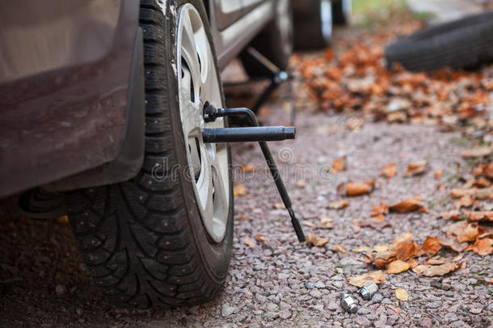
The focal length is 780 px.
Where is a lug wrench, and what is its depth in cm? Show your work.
Pixel: (266, 153)
Endpoints: (209, 104), (305, 240)
Size in the image = √((305 − 209)² + (240 − 104)²) = 166 px
True size ≈ 27.4 cm
Distance from the camera = focal length × true size ÷ size in the image = 780 × 27.4 ÷ 166 = 128.7 cm
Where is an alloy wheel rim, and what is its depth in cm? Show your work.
Pixel: (192, 121)
Endpoints: (187, 4), (217, 240)
Size in the image = √((217 − 187)² + (240 − 4)²) = 238 px
True size ≈ 35.2 cm
Distance from the camera = focal length × true size ÷ size in the image = 780 × 35.2 ÷ 238 = 115.4 cm
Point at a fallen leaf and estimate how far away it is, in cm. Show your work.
Pixel: (435, 270)
Endpoints: (413, 270), (457, 267)
Size in the image = √((457 − 413)² + (270 − 267)²) = 44 px
True size ≈ 6.9 cm
Distance from the camera = focal length × true size ÷ size in the image = 780 × 6.9 ÷ 44 = 122.3 cm
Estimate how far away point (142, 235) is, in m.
1.021
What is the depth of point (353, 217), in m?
1.462
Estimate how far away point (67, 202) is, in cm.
101.7
